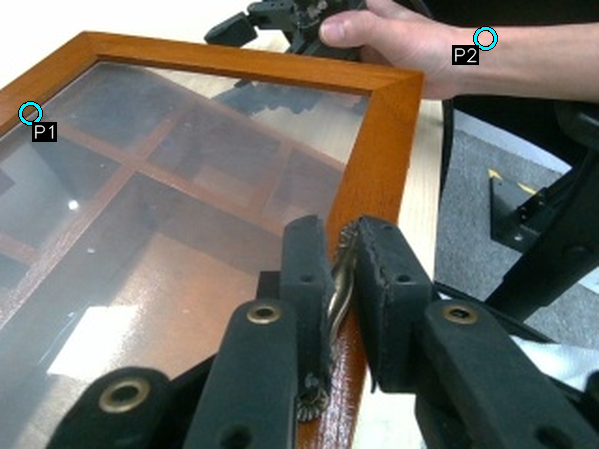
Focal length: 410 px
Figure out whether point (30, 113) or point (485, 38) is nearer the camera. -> point (30, 113)
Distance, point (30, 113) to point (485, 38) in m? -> around 0.304 metres
